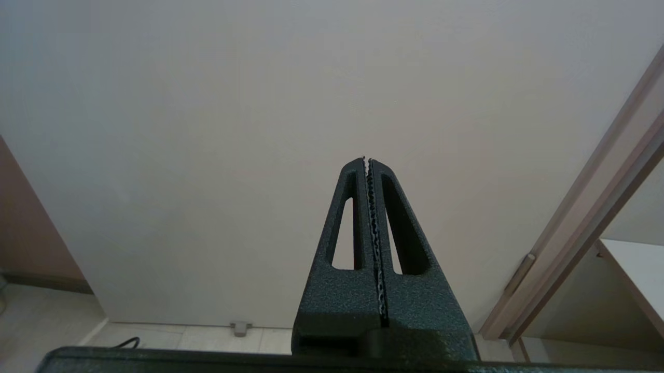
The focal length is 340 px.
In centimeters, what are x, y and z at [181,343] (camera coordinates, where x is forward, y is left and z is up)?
(81.3, 37.2, -38.1)

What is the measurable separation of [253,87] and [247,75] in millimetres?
18

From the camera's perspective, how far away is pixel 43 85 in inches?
18.74

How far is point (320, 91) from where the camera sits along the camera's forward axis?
1.506 feet

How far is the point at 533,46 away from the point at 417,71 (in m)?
0.142

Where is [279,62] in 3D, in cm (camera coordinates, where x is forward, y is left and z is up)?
(43.8, 7.1, 16.5)

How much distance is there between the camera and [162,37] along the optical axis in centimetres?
42.6

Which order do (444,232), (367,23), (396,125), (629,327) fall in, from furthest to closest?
(629,327) → (444,232) → (396,125) → (367,23)

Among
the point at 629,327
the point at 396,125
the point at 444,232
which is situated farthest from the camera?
the point at 629,327

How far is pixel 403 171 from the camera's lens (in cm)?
53.5

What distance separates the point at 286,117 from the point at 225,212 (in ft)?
0.757

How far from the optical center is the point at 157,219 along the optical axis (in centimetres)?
63.0

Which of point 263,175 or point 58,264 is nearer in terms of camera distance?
point 263,175

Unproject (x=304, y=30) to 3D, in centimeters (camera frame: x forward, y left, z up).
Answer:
(41.3, 3.7, 19.5)

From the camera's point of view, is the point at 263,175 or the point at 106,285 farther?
the point at 106,285

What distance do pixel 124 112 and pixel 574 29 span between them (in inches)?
24.13

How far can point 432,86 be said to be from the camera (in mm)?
447

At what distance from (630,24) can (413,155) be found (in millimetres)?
294

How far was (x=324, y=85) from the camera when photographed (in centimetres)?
45.4

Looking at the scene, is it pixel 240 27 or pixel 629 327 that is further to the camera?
pixel 629 327

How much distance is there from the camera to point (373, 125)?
488 mm

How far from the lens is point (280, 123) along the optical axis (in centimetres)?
49.3

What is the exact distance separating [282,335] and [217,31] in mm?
699
